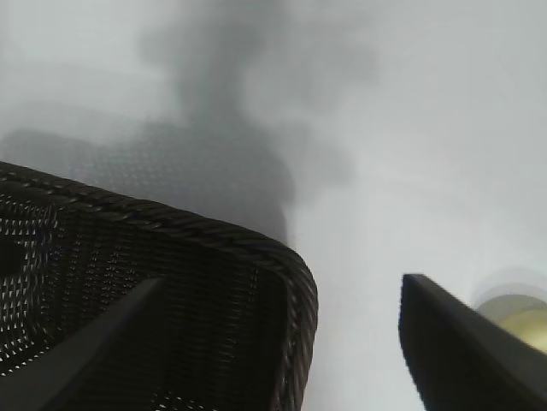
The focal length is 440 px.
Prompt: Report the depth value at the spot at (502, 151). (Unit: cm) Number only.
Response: 32.5

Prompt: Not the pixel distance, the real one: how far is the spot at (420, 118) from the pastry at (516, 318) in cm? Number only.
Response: 16.0

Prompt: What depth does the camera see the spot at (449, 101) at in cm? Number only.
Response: 33.7

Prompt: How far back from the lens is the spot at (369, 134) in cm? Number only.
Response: 34.9

